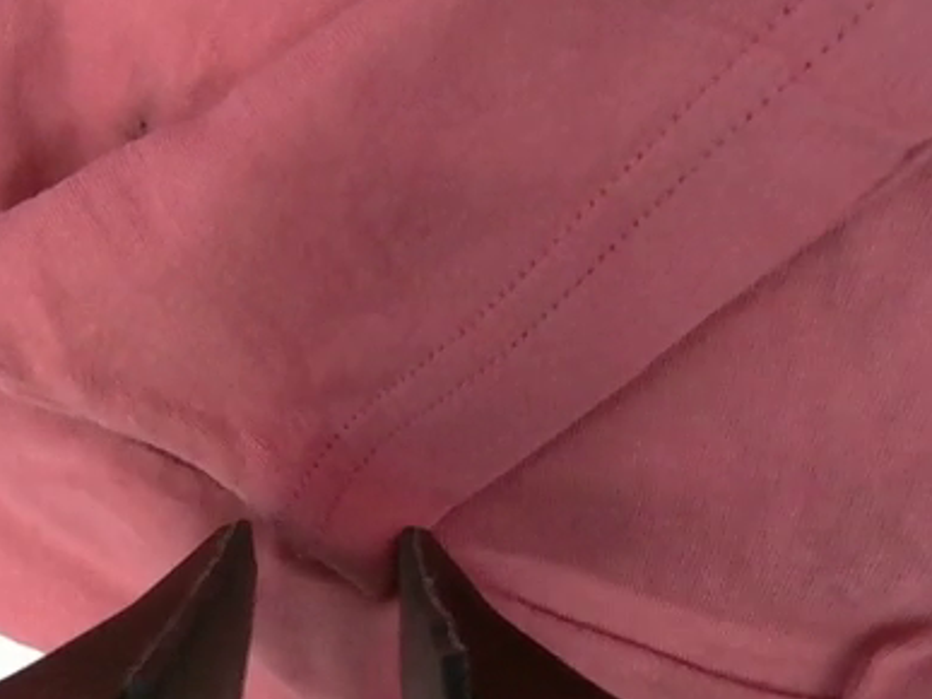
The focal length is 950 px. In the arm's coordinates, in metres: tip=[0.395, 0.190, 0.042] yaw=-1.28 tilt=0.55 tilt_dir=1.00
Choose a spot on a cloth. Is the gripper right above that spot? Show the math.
Cloth: pixel (634, 222)
Going straight down, the gripper lands at: (350, 515)
Offset right in the image ≈ 0.038 m
Offset up in the image ≈ 0.051 m
Image right, in the arm's axes = (cos(yaw), sin(yaw)) = (cos(-1.28), sin(-1.28)) = (0.287, -0.958)
Image up, in the arm's axes = (-sin(yaw), cos(yaw)) = (0.958, 0.287)
Move = offset right · image right + offset up · image up = 0.038 · (0.287, -0.958) + 0.051 · (0.958, 0.287) = (0.060, -0.022) m
New position = tip + move = (0.395, 0.190) + (0.060, -0.022) = (0.455, 0.168) m
Distance to move = √(0.060² + (-0.022)²) = 0.064 m
Lined up (within 0.02 m)? 0.064 ≥ 0.02, so no
